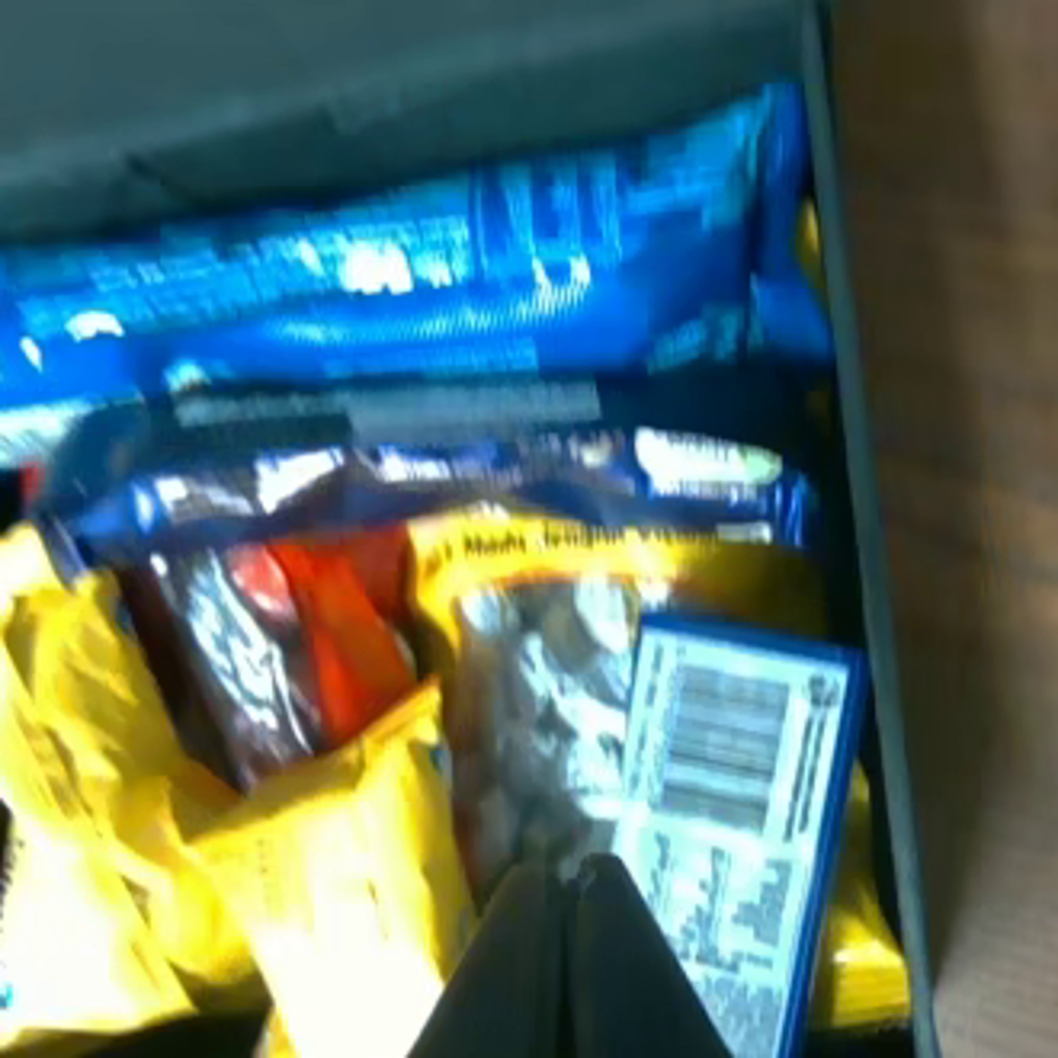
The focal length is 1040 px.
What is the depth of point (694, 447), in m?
0.171
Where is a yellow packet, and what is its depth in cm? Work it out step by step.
Location: (331, 851)
Edges: (229, 908), (460, 873)
Apparent span = √((460 - 229)² + (908 - 873)²) = 234 px
Actual span ≈ 4.2 cm
Depth = focal length × actual span / apparent span = 1040 × 4.2 / 234 = 18.7 cm
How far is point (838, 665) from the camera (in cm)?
16.3
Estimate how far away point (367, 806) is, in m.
0.174
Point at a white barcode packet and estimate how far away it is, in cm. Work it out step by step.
Location: (745, 713)
Edges: (614, 835), (831, 877)
Apparent span = √((831 - 614)² + (877 - 835)²) = 221 px
Actual span ≈ 3.5 cm
Depth = focal length × actual span / apparent span = 1040 × 3.5 / 221 = 16.5 cm
